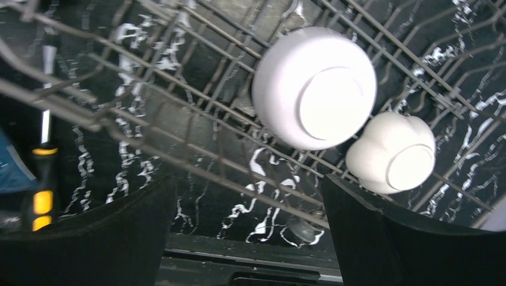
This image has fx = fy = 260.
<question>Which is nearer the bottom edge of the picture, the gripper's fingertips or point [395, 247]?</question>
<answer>point [395, 247]</answer>
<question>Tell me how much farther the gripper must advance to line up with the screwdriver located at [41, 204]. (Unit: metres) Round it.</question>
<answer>0.03 metres</answer>
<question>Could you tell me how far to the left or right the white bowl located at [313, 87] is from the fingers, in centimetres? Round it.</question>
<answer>5 centimetres to the right</answer>
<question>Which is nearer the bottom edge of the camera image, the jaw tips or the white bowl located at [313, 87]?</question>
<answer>the jaw tips</answer>
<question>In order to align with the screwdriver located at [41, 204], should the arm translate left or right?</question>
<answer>left</answer>
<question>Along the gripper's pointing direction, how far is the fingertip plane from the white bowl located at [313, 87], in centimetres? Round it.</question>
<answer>8 centimetres</answer>
